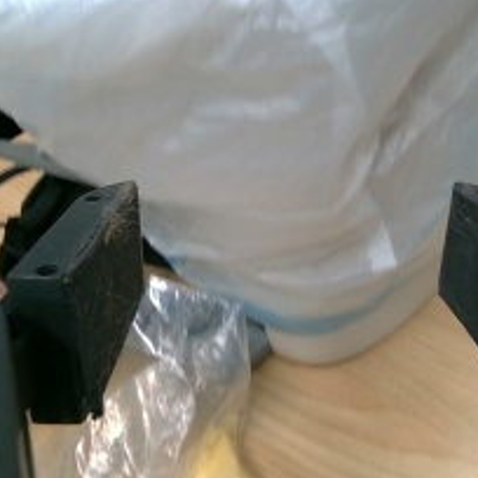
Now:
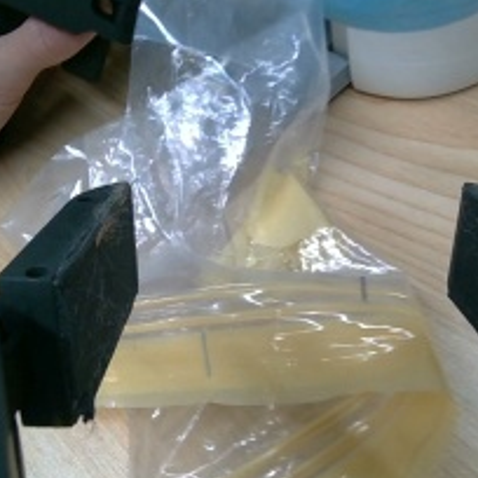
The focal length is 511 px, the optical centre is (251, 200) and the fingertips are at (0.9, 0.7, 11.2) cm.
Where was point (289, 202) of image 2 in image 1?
[221, 454]
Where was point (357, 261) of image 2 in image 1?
out of view
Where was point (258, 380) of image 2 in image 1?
out of view
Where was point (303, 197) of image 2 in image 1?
[229, 451]
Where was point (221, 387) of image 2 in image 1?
out of view
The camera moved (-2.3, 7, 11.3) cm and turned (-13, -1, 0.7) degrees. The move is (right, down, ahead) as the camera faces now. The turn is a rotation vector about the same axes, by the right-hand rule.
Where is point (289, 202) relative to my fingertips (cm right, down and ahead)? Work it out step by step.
Match in image 1: (221, 454)
Lens distortion: small
Corrected for the turn = (221, 454) rotated by (13, 1, -0.7) degrees = (234, 322)
Disparity in y = 322 - 202 = 120 px
Pixels from centre = 322 - 200 = 122 px
Depth = (focal length * move down - pixels from centre * move ahead) / disparity = (511 * 7 - 122 * 11.3) / 120 = (3577 - 1378.6) / 120 = 2198.4 / 120 = 18.3 cm
Right of the camera = (x - centre x) * depth / focal length = (289 - 251) * 18.3 / 511 = 1.4 cm
Down from the camera = (y - centre y) * depth / focal length = (202 - 200) * 18.3 / 511 = 0.1 cm
Offset = (right, down, depth) - fingertips = (1.4, 0.1, 18.3) - (0.9, 0.7, 11.2) = (0.5, -0.6, 7.1) cm
Between the fingers? no
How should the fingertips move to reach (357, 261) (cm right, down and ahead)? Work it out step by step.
Match in image 1: out of view, so can't triangulate
Depth: about 16.5 cm
Right of the camera = (x - centre x) * depth / focal length = (357 - 251) * 16.5 / 511 = 3.4 cm
Down from the camera = (y - centre y) * depth / focal length = (261 - 200) * 16.5 / 511 = 2.0 cm
Offset = (right, down, depth) - fingertips = (3.4, 2.0, 16.5) - (0.9, 0.7, 11.2) = (2.5, 1.3, 5.3) cm
Between the fingers? no
